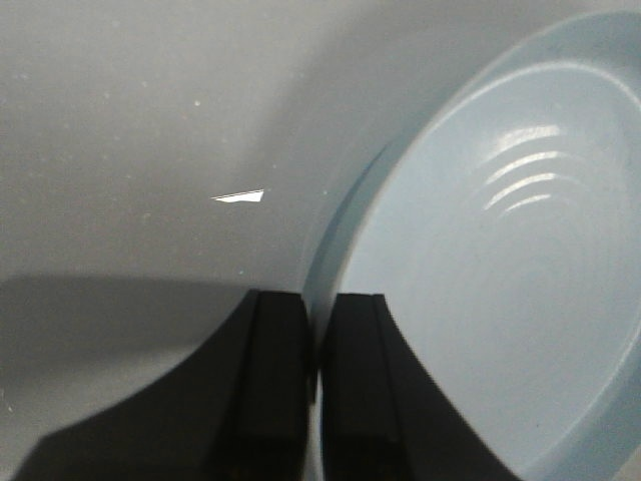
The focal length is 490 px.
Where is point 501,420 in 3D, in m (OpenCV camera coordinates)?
(0.065, 0.073, 0.179)

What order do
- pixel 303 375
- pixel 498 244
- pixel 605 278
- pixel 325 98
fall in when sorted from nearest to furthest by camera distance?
pixel 303 375, pixel 325 98, pixel 498 244, pixel 605 278

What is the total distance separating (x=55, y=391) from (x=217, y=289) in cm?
3.9

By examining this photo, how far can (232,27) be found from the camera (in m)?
0.104

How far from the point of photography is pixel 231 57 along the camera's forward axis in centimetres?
10.5

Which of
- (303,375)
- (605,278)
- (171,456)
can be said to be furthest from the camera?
(605,278)

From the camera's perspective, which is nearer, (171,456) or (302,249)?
(171,456)

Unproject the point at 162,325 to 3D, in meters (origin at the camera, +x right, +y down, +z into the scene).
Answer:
(-0.035, 0.024, 0.110)

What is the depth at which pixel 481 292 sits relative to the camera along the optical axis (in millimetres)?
159

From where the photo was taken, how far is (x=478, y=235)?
152mm

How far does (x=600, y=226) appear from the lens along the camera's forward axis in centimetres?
17.7

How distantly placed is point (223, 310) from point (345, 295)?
3.0 centimetres

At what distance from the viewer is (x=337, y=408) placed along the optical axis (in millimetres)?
76

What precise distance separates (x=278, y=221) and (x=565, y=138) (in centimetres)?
10.0

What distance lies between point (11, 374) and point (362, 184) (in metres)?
0.089

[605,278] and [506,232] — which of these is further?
[605,278]

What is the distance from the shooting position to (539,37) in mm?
144

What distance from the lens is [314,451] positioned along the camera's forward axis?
10.6 centimetres

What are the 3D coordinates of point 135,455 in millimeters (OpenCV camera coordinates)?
(-22, 29, 60)

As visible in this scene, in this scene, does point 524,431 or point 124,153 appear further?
point 524,431

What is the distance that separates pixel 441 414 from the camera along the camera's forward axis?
0.250 ft

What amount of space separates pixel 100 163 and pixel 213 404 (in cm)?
5.3

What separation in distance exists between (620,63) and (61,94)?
0.532 feet
